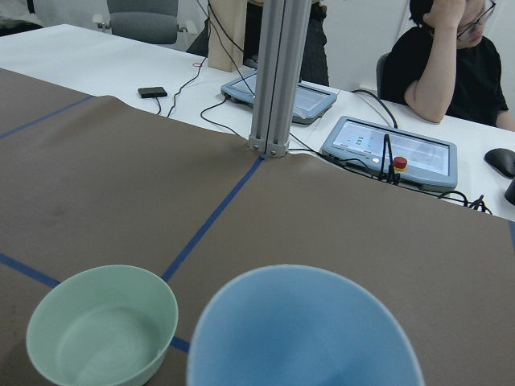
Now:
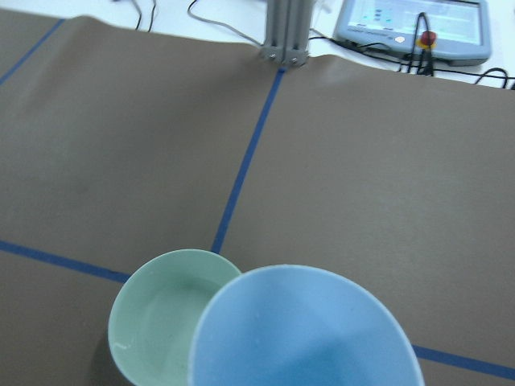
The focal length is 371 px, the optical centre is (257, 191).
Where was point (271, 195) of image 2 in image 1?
[226, 247]
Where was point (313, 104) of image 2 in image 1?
[283, 186]
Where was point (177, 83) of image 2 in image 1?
[170, 153]
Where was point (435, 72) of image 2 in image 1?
[404, 190]
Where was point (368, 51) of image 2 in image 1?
[349, 167]
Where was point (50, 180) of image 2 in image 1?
[32, 203]
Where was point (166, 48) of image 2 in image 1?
[170, 128]
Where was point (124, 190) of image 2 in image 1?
[93, 222]
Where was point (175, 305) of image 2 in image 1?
[102, 322]
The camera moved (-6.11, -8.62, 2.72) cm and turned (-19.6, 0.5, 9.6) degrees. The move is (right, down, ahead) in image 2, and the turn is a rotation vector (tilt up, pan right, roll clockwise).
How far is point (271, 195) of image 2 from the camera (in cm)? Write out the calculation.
In image 1: (226, 247)
Lens distortion: small
Corrected for the turn = (226, 247) rotated by (19.6, -0.5, -9.6) degrees = (222, 124)
Shift in y = 124 − 195 = -71 px
Pixels from centre = 124 − 191 = -67 px
Depth = (focal length × move down − pixels from centre × move ahead) / shift = (371 × (-8.62) − (-67) × 2.72) / (-71) = (-3198.02 − (-182.24)) / (-71) = -3015.78 / (-71) = 42.5 cm
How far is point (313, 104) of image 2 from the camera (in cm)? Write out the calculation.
In image 1: (283, 186)
Lens distortion: small
Corrected for the turn = (283, 186) rotated by (19.6, -0.5, -9.6) degrees = (269, 49)
Shift in y = 49 − 104 = -55 px
Pixels from centre = 49 − 191 = -142 px
Depth = (focal length × move down − pixels from centre × move ahead) / shift = (371 × (-8.62) − (-142) × 2.72) / (-55) = (-3198.02 − (-386.24)) / (-55) = -2811.78 / (-55) = 51.1 cm
